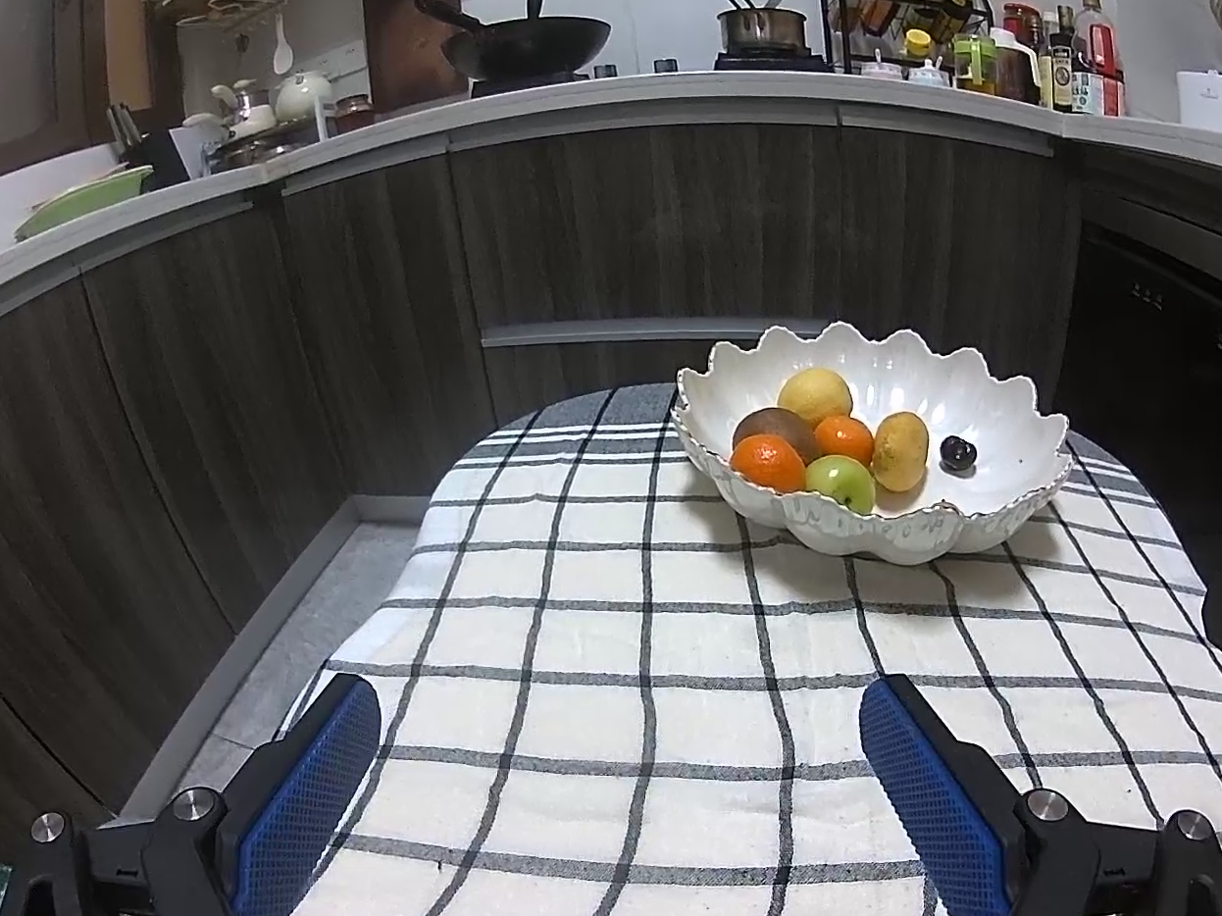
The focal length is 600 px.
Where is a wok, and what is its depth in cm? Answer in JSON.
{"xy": [541, 44], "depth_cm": 82.5}
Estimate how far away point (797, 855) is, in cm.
20.3
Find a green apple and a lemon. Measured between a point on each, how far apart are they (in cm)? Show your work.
Green apple: pixel (841, 478), depth ≈ 34.0 cm
Lemon: pixel (814, 393), depth ≈ 42.3 cm
Offset across the image ≈ 6.8 cm
Depth offset = 42.3 − 34.0 = 8.3 cm
Total distance = √(offset across the image² + depth offset²) = √(6.8² + 8.3²) = 10.7 cm
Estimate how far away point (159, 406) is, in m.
0.697
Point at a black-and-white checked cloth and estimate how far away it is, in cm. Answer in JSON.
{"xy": [624, 872], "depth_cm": 20.5}
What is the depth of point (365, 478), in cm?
119.5
